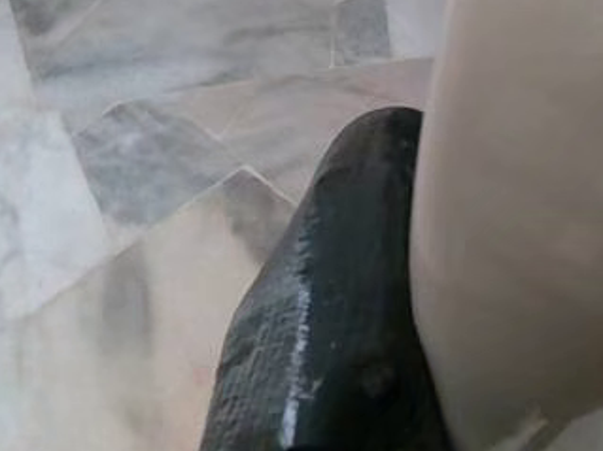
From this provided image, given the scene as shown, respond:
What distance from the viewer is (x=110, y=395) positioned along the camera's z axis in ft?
2.743

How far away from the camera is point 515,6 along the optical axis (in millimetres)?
89

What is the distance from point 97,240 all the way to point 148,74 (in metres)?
0.268

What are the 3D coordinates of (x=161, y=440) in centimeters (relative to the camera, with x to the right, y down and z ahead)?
(-13.3, 20.8, 80.2)

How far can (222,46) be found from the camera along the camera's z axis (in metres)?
1.096

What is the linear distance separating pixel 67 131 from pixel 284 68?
0.967 feet

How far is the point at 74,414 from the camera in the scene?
830 mm

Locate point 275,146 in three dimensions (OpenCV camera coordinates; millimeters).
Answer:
(-31, -102, 982)

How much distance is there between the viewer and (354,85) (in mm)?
1022

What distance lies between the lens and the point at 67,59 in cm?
111.9

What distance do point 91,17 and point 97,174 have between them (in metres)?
0.306

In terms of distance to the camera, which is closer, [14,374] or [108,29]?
[14,374]

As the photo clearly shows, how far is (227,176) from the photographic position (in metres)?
0.965

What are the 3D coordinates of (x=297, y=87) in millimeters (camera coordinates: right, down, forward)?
(-4, -187, 1033)

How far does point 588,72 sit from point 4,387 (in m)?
0.862

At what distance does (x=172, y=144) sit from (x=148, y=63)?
0.162 metres

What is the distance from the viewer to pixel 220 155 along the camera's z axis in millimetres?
986

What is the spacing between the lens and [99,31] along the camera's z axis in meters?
1.145

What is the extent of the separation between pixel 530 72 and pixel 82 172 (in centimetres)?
95.6
